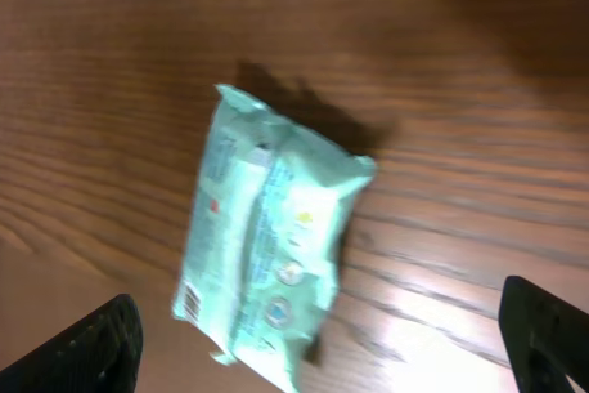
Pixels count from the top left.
In Hebrew reading order, which of the teal packet at pixel <282, 182> or the barcode at pixel <190, 298> would be read last?
Answer:
The barcode
Suppose the planner mirrors the frame horizontally. Which side, right or left, holds the barcode at pixel <190, 298>?
Answer:
Right
If fog creeps into the image from the top edge, which of the barcode at pixel <190, 298> or the teal packet at pixel <282, 182> is swallowed first?
Answer:
The teal packet
